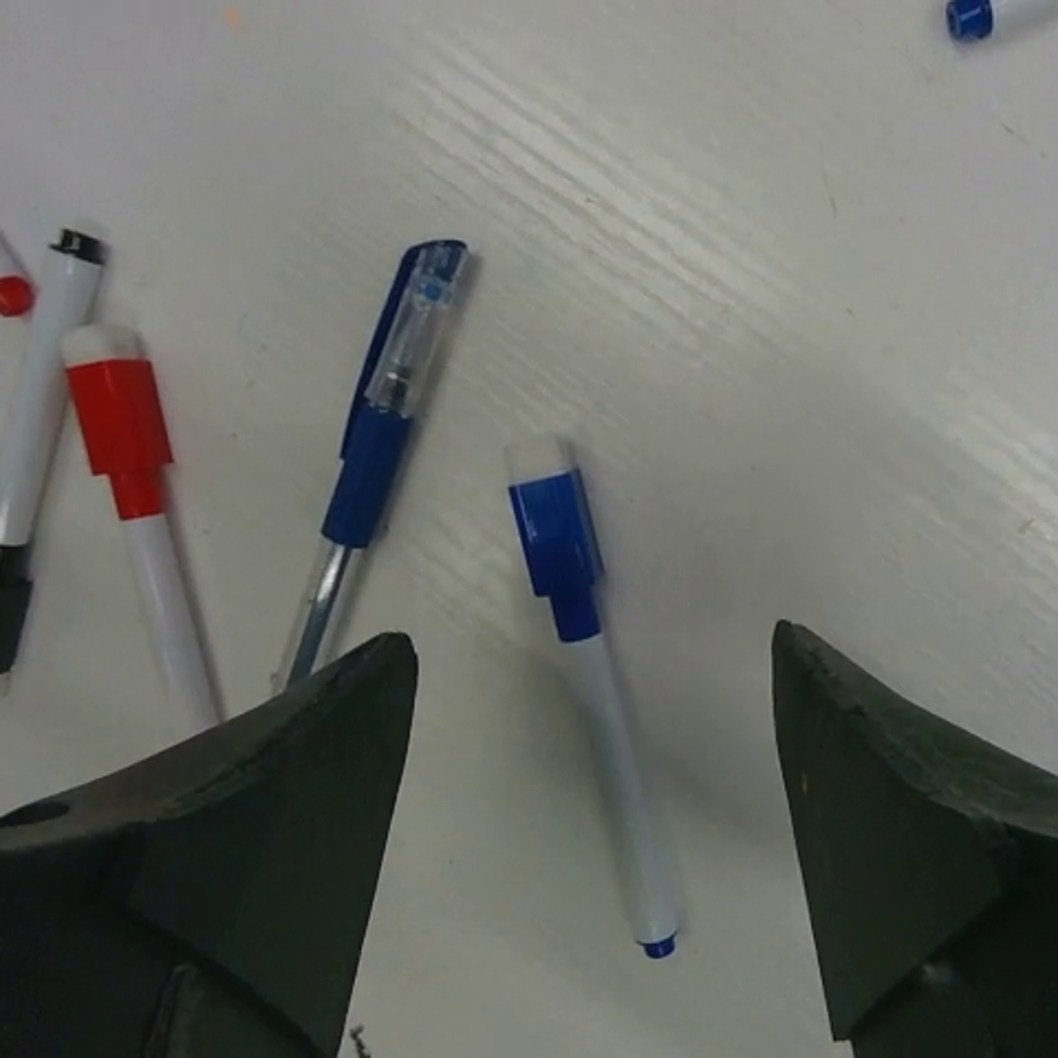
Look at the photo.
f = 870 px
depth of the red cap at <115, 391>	182 mm
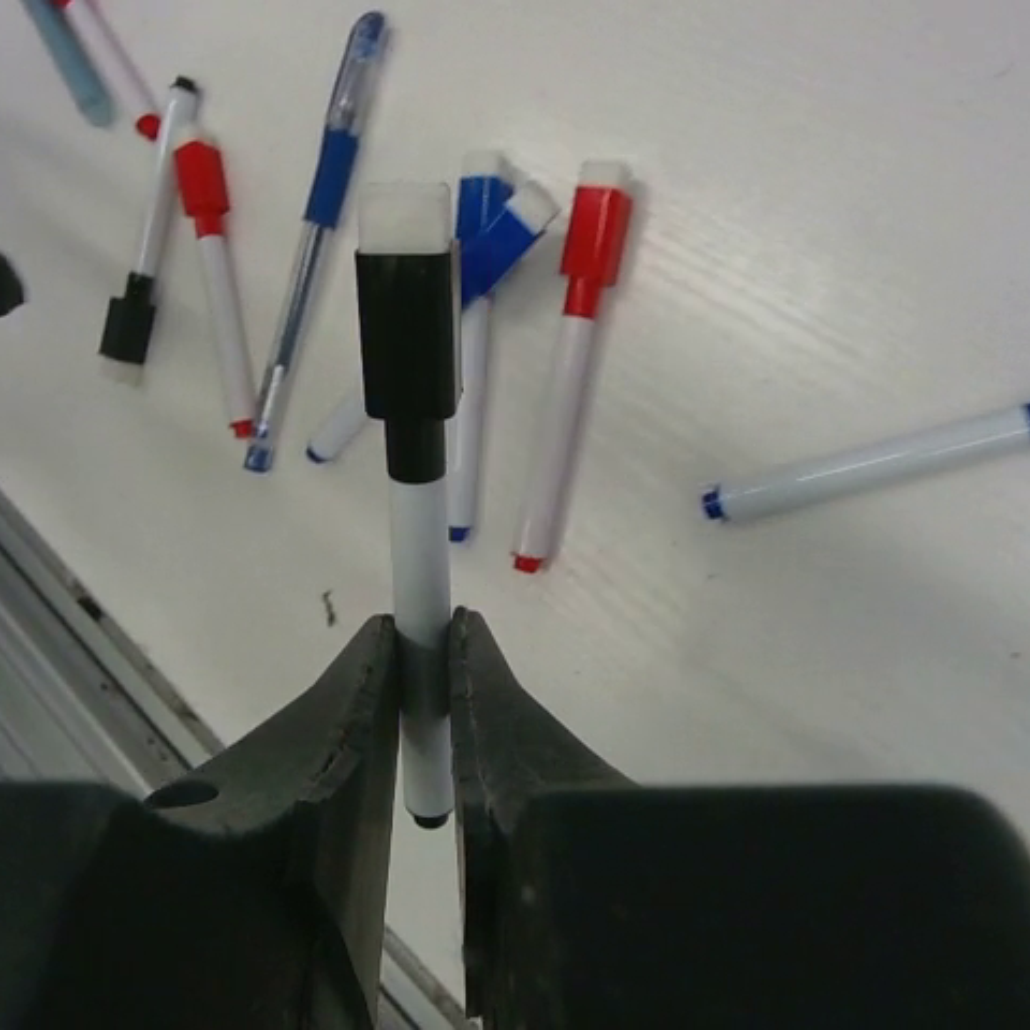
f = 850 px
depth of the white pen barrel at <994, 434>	182 mm
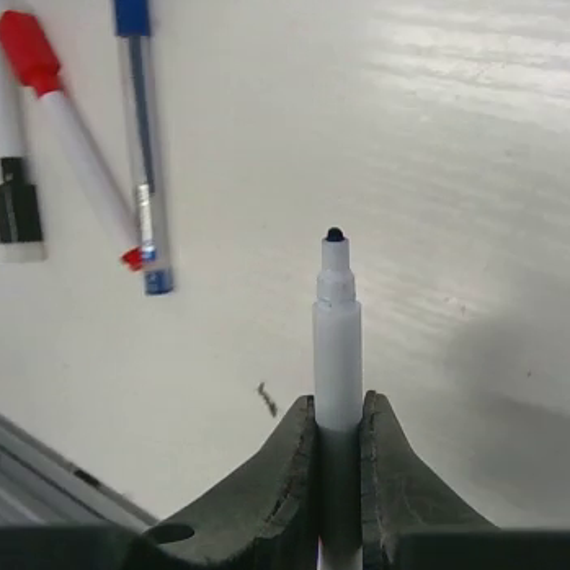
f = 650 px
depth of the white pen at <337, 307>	118 mm
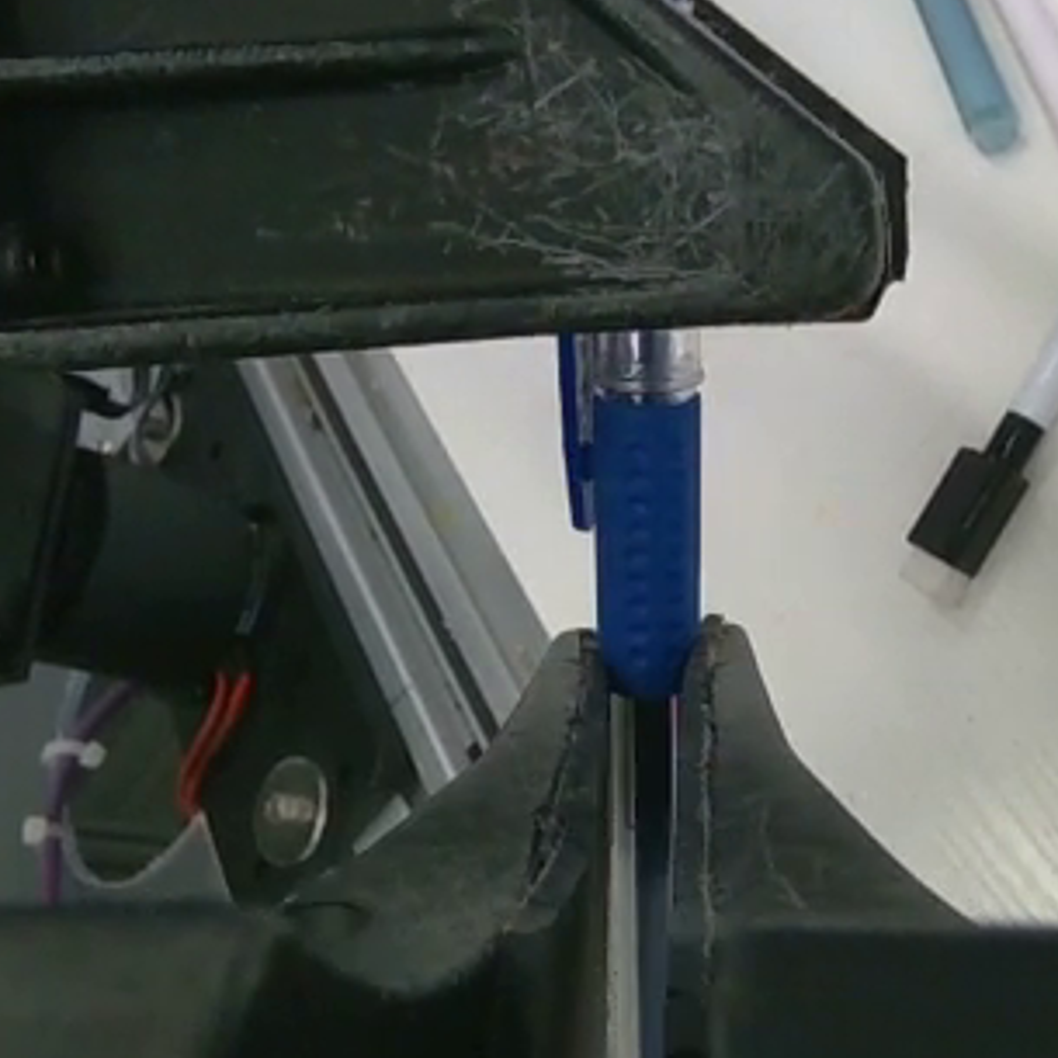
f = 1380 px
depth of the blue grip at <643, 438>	125 mm
